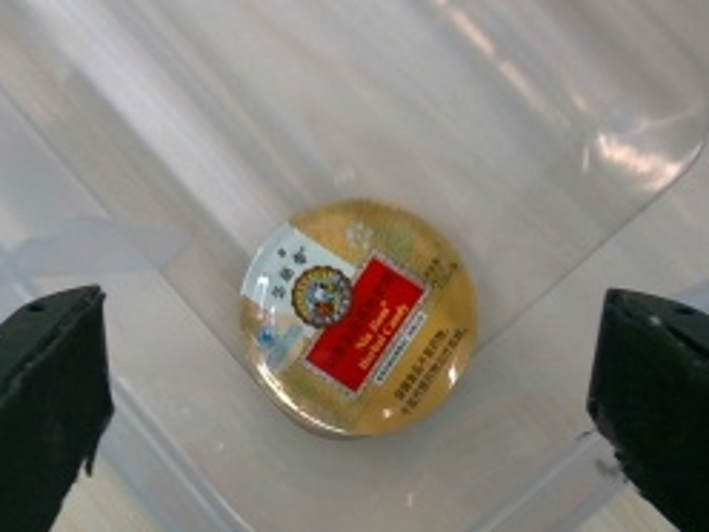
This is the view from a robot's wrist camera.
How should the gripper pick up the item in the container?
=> Close the fingers gently on opposite sides of the tin's rim, then lift it straight up clear of the container's walls.
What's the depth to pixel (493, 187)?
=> 21.0 centimeters.
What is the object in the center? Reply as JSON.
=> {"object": "round gold tin of herbal candy"}
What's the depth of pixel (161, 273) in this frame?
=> 20.6 centimeters.
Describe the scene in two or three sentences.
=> A round gold tin with a red and white label sits in a clear plastic container, seen from above. The container rests on a pale surface. Two dark gripper fingers reach in from the left and right edges.
